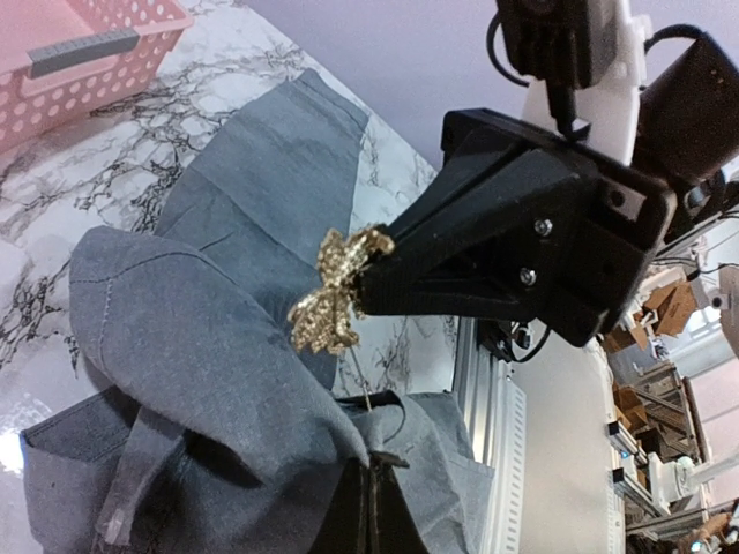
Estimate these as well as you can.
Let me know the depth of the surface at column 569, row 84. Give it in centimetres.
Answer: 10cm
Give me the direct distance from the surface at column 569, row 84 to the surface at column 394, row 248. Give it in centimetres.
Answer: 8cm
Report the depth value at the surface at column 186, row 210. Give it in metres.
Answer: 0.26m
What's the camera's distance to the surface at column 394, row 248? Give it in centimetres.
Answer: 11cm
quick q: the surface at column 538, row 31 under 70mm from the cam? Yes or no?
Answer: no
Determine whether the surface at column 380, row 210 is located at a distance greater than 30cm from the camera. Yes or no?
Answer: yes
